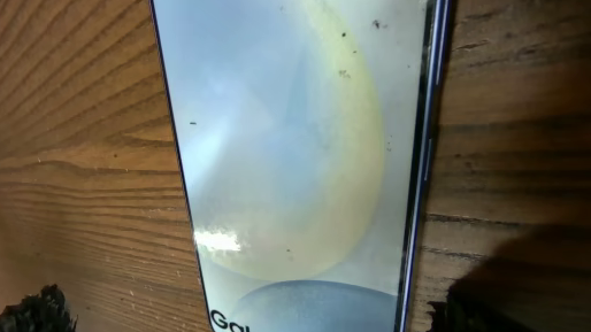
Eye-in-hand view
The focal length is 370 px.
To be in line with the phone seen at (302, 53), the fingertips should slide 9 mm right.
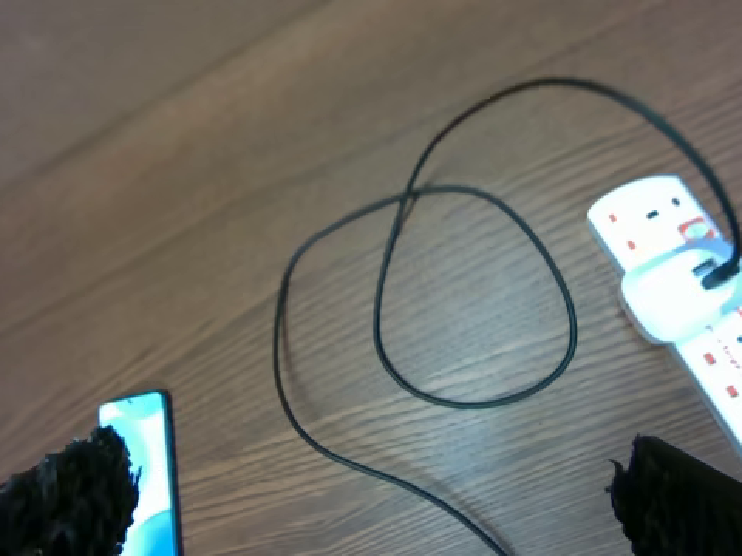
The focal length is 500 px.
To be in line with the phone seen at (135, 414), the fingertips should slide 228 mm left.
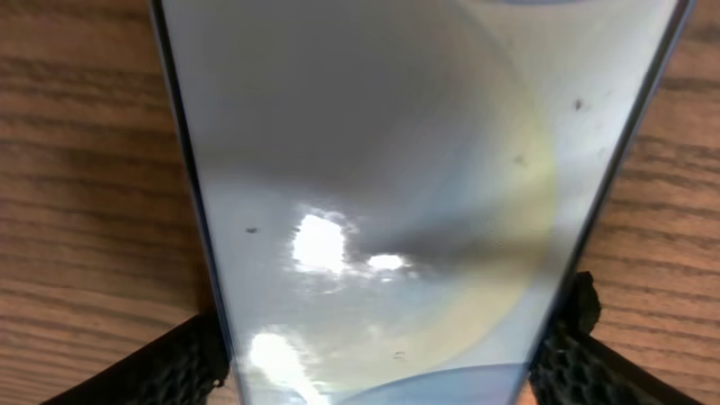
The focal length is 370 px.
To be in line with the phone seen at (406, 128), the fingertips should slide 9 mm right.
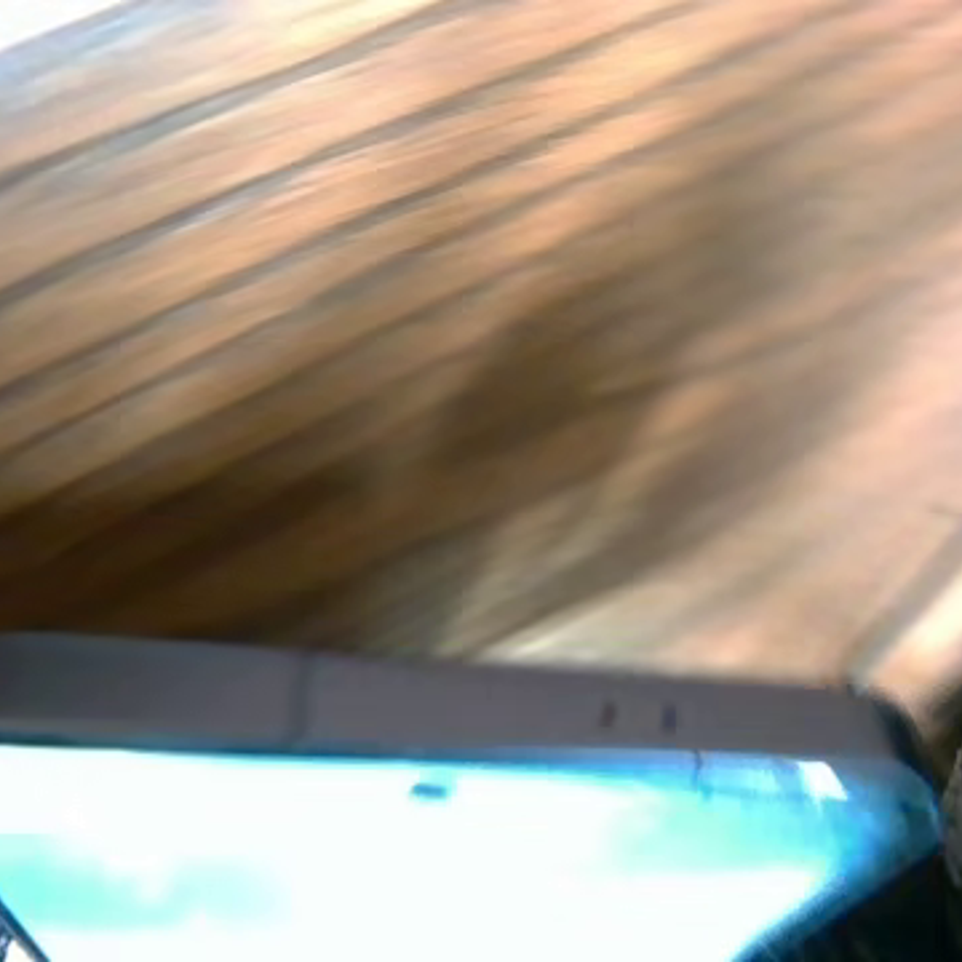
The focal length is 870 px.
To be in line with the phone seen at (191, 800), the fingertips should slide 22 mm left.
